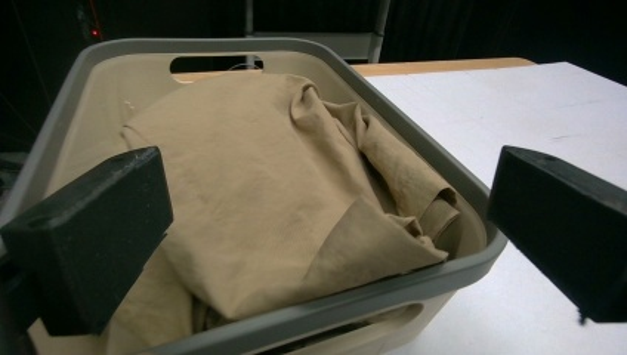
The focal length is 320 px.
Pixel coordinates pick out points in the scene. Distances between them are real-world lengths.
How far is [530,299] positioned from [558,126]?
0.328 metres

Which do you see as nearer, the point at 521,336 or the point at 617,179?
the point at 521,336

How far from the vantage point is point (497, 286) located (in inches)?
8.90

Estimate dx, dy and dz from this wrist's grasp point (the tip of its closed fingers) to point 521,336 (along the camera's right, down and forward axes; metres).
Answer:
(0.125, 0.104, 0.091)

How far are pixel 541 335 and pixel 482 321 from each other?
0.119 feet

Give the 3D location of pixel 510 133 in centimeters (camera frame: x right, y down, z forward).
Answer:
(25.2, -5.6, 40.7)

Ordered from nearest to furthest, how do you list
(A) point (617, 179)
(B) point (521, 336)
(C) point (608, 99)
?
(B) point (521, 336) < (A) point (617, 179) < (C) point (608, 99)

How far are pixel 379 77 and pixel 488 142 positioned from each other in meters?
0.205

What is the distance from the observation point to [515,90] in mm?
526

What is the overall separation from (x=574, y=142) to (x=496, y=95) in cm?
13.7

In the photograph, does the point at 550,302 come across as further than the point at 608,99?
No

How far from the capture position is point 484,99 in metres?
0.483

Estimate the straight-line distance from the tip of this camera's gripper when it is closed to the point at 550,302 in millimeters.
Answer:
216

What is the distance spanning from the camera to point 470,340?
0.194m

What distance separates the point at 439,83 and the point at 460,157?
0.711 feet

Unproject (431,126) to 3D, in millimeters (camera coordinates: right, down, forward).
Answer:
(146, -64, 399)

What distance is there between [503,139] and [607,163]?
0.377ft

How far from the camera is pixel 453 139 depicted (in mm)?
379

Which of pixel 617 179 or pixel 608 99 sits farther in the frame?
pixel 608 99

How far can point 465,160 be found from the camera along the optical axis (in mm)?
347

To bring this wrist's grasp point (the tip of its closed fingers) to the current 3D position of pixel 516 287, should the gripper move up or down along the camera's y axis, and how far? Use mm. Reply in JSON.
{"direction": "down", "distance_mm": 83}

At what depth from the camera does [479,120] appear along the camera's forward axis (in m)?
0.428

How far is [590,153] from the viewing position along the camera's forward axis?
389 mm

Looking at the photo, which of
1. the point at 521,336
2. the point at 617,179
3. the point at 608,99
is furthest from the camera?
the point at 608,99

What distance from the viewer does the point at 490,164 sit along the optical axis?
346 millimetres

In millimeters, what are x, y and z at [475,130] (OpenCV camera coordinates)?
(203, -59, 402)
